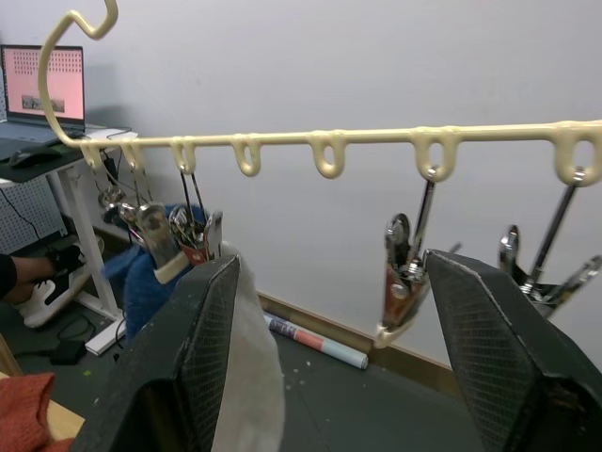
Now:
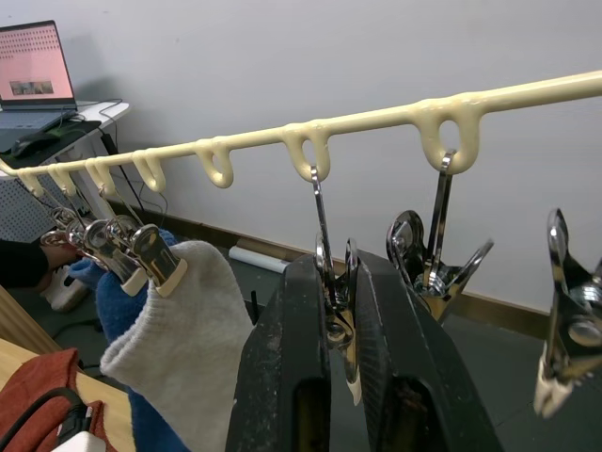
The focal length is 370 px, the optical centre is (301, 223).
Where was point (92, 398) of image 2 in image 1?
[63, 434]
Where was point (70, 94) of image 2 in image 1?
[80, 116]
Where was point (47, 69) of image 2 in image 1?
[64, 89]
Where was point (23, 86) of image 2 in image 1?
[35, 101]
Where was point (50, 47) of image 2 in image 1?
[72, 70]
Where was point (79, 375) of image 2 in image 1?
[52, 404]
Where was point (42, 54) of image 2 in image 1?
[63, 75]
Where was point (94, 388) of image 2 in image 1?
[68, 422]
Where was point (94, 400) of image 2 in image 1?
[65, 437]
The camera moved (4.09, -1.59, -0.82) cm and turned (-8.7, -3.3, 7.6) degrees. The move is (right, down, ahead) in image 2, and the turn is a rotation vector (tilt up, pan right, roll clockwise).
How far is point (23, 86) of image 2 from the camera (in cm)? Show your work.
In image 1: (35, 101)
Lens distortion: small
Without the rotation = (35, 101) rotated by (8.7, 3.3, -7.6) degrees = (35, 78)
Parallax in x = 35 − 23 = 12 px
Pixels from centre = 35 − 301 = -266 px
Depth = (focal length × move right − pixels from centre × move ahead) / parallax = (370 × 4.09 − (-266) × (-0.82)) / 12 = (1513.3 − 218.12) / 12 = 1295.18 / 12 = 107.9 cm
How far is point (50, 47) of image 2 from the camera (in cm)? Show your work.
In image 1: (72, 70)
Lens distortion: small
Without the rotation = (72, 70) rotated by (8.7, 3.3, -7.6) degrees = (63, 39)
Parallax in x = 63 − 50 = 13 px
Pixels from centre = 63 − 301 = -238 px
Depth = (focal length × move right − pixels from centre × move ahead) / parallax = (370 × 4.09 − (-238) × (-0.82)) / 13 = (1513.3 − 195.16) / 13 = 1318.14 / 13 = 101.4 cm
